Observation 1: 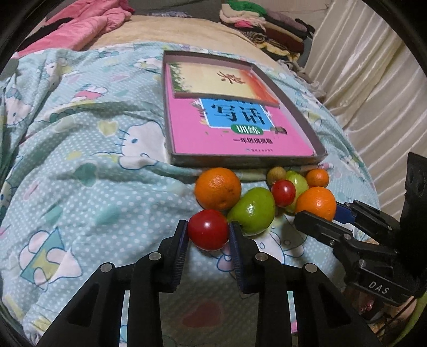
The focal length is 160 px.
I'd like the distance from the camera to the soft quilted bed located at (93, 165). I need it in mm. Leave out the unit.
117
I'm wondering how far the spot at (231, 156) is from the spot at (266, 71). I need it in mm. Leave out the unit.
433
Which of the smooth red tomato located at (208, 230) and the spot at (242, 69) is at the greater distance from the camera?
spot at (242, 69)
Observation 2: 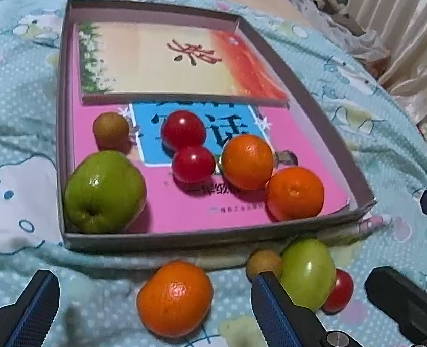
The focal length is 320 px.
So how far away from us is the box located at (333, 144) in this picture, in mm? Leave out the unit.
273
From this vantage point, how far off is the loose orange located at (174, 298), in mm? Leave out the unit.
142
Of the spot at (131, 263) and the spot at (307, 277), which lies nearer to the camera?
spot at (131, 263)
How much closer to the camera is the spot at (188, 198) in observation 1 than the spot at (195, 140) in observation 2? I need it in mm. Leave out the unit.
76
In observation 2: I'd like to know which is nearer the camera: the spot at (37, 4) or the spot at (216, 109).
spot at (216, 109)
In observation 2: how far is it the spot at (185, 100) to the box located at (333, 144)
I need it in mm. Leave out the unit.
138
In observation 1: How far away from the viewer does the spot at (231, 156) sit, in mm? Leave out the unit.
148
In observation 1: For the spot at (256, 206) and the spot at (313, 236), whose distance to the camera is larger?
spot at (256, 206)
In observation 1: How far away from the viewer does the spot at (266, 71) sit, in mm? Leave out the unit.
399
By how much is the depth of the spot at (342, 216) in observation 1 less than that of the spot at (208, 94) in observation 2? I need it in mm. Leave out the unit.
149
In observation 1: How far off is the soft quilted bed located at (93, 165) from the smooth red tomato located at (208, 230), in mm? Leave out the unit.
111
